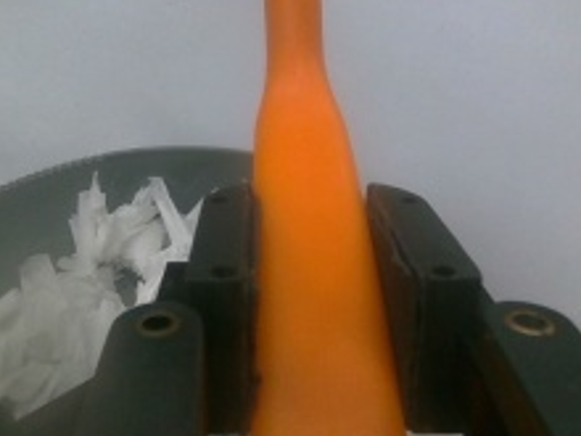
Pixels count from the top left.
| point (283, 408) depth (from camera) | 3.1 inches. |
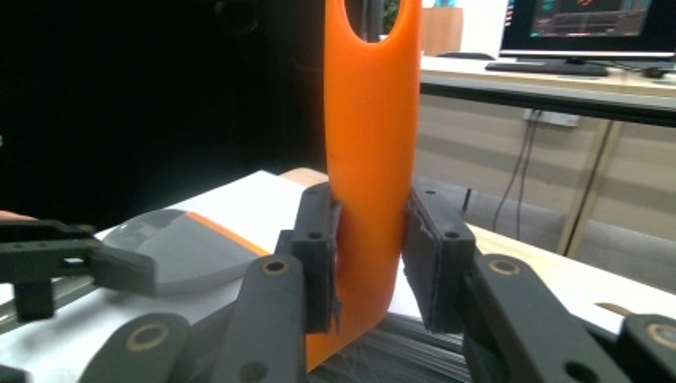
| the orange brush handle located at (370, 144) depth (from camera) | 3.3 inches. |
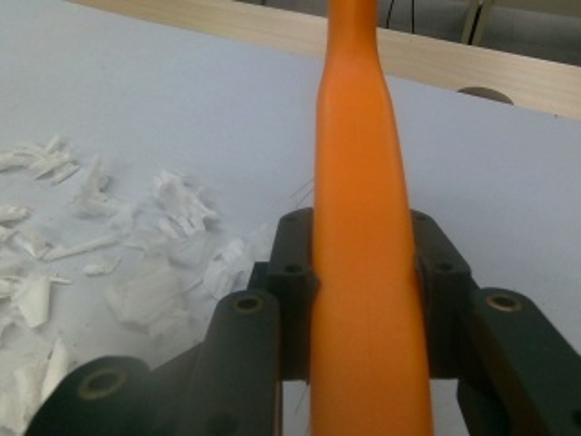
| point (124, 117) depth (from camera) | 11.2 inches. |
